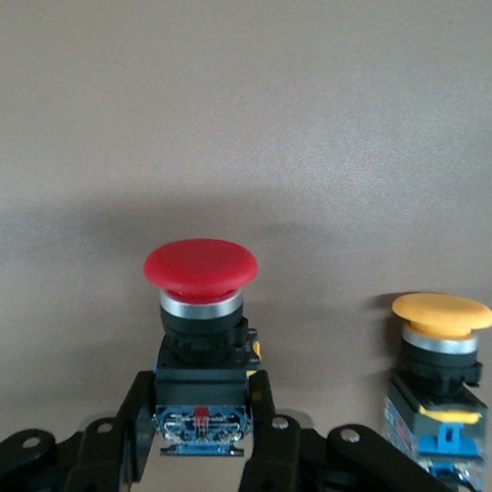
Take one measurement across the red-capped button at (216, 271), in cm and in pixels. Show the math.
Real size ≈ 4.1 cm
Opposite edges: (144, 271), (256, 271)
Size in the image = 256 − 144 = 112 px
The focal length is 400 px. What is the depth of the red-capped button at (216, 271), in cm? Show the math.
Depth = focal length × real size ÷ size in the image = 400 × 4.1 ÷ 112 = 14.6 cm
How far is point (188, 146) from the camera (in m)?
0.184
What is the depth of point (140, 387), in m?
0.144
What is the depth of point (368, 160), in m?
0.180
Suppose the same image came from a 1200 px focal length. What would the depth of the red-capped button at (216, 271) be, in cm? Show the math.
Depth = focal length × real size ÷ size in the image = 1200 × 4.1 ÷ 112 = 43.9 cm
